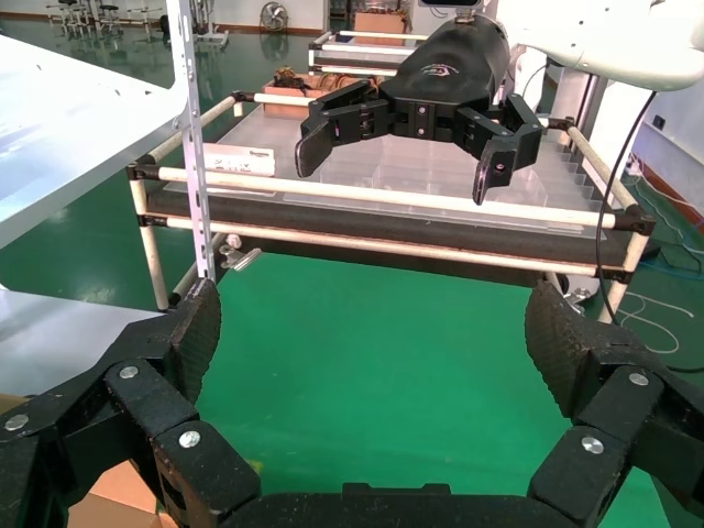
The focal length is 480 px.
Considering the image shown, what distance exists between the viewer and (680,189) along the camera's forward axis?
276.4cm

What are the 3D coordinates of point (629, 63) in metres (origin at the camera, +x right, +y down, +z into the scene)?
(0.287, -0.208, 0.495)

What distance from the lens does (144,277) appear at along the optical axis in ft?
7.033

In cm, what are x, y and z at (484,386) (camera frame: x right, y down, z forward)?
(17.3, 16.1, 62.3)

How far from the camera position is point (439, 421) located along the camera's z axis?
57.3 centimetres

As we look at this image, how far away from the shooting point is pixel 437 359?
0.658 meters

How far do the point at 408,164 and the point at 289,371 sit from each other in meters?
0.715

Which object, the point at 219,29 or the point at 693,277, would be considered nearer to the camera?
the point at 693,277

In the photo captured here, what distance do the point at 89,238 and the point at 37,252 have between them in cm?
23.1

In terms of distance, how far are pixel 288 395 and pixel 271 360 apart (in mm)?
65

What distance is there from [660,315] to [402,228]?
160.5cm

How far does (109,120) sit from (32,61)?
0.183 meters

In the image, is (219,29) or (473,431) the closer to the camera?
(473,431)

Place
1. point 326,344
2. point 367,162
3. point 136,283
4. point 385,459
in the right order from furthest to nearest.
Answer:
point 136,283, point 367,162, point 326,344, point 385,459

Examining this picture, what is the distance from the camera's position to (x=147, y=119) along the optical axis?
562 mm

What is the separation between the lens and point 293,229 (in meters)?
1.024

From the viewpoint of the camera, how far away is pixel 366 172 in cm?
112.9

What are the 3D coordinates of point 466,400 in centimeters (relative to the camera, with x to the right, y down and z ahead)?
(14.5, 17.3, 60.1)

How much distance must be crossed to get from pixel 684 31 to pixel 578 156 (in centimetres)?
85.3

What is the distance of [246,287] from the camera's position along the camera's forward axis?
2.490 ft

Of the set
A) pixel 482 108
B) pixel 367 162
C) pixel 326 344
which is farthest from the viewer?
pixel 367 162

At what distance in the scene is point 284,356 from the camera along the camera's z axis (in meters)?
0.643

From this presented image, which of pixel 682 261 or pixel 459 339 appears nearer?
pixel 459 339
